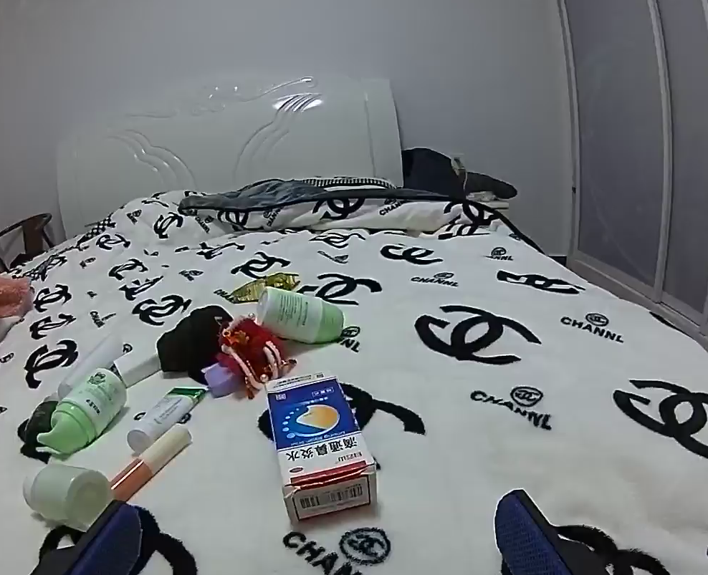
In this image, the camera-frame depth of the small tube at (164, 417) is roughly 31 centimeters.
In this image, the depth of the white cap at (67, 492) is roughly 20 centimeters.
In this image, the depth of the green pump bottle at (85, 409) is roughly 31 centimeters.
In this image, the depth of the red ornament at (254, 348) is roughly 38 centimeters.
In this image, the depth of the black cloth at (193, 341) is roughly 42 centimeters.
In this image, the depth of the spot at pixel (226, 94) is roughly 200 centimeters.
